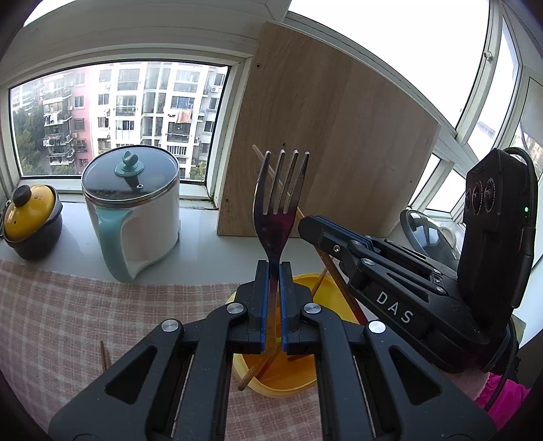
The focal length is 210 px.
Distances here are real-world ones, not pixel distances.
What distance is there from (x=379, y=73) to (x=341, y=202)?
30.5 centimetres

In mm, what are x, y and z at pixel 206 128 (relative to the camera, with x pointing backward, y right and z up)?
(-414, -143, 189)

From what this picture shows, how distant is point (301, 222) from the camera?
156 mm

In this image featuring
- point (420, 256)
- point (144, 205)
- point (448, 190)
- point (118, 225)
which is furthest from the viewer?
point (448, 190)

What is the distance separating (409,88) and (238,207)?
0.570 m

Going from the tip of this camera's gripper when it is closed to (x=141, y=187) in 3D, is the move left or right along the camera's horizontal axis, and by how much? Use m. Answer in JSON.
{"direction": "left", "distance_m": 0.175}

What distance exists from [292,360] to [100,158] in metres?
0.444

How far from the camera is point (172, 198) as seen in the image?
286mm

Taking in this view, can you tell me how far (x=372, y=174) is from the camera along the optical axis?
448 millimetres

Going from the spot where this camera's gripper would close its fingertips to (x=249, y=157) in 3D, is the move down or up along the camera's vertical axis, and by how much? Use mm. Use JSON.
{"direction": "up", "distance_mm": 131}

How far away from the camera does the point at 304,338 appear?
0.218 feet

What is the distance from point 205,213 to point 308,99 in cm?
32.2

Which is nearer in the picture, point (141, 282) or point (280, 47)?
point (280, 47)

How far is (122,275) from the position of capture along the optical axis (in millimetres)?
227

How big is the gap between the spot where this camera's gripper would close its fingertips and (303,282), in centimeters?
11.9

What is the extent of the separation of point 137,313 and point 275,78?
0.422m

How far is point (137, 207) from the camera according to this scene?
22.5cm

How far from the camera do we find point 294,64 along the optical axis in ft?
0.897

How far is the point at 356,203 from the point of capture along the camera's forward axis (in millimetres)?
483

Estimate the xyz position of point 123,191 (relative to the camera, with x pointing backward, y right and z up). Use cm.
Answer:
(-22.3, -19.5, 2.9)

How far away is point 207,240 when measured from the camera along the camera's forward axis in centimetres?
40.3

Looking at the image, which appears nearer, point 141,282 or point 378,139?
point 141,282

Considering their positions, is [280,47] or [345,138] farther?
[345,138]

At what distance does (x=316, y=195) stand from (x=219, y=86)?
30.5cm

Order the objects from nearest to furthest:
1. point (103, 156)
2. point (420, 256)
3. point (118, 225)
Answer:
1. point (420, 256)
2. point (118, 225)
3. point (103, 156)

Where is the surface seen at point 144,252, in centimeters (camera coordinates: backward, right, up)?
(-27.4, -19.6, -5.9)

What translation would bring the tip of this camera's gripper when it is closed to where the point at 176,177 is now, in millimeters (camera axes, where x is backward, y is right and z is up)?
(-151, -140, 89)
